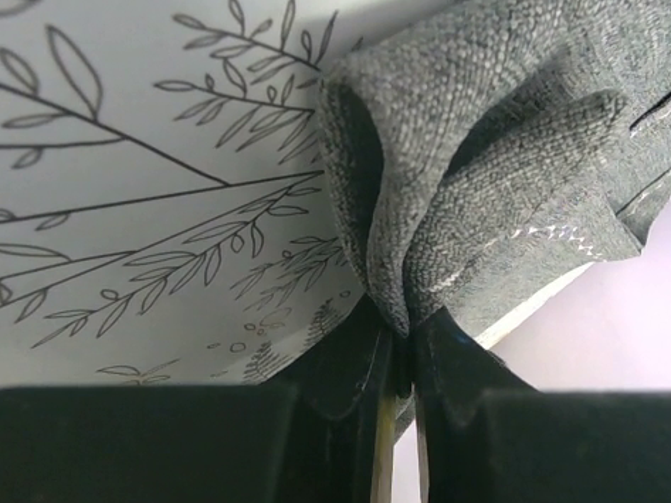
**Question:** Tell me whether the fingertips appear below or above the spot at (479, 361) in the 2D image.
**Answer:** The fingertips appear above the spot at (479, 361) in the 2D image.

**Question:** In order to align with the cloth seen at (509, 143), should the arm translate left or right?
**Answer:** Pretty sure it's right.

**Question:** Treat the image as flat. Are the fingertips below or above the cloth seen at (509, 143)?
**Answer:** In the image, the fingertips are below the cloth seen at (509, 143).

